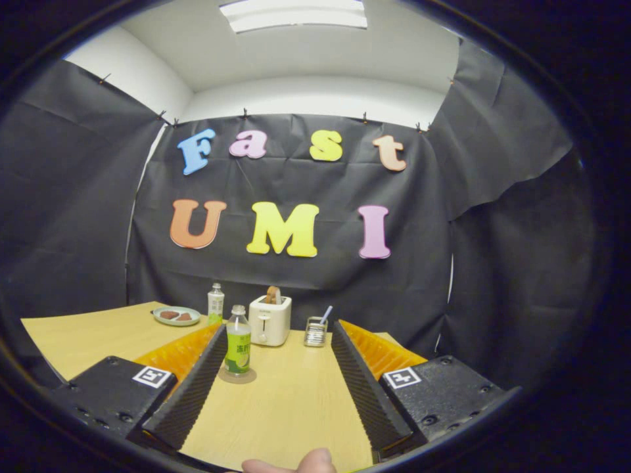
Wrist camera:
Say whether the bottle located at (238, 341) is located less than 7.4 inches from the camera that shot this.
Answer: no
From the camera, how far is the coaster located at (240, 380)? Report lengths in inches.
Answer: 13.7
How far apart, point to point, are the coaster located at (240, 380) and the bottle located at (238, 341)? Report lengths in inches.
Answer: 4.7
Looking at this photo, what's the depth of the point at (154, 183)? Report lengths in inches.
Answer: 38.5
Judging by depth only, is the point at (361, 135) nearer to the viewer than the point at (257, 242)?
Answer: no
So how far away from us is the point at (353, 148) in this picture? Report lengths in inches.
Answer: 43.3
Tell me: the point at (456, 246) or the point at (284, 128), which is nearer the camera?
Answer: point at (456, 246)
